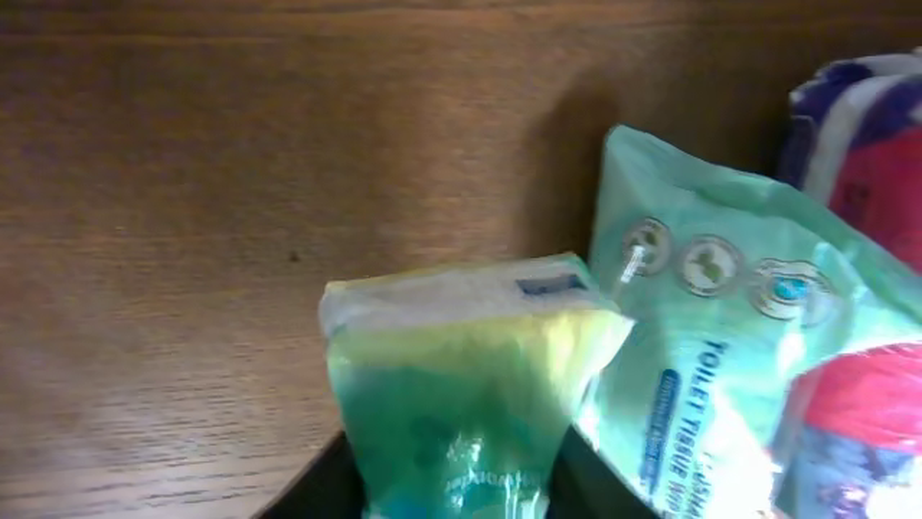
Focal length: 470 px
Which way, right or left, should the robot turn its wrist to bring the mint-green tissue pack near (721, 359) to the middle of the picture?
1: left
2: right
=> 2: right
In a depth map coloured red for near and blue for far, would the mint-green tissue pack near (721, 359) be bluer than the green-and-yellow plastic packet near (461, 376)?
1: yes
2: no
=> 1: yes
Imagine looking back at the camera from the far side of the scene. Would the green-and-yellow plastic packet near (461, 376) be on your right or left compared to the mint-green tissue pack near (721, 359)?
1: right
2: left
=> 1: right
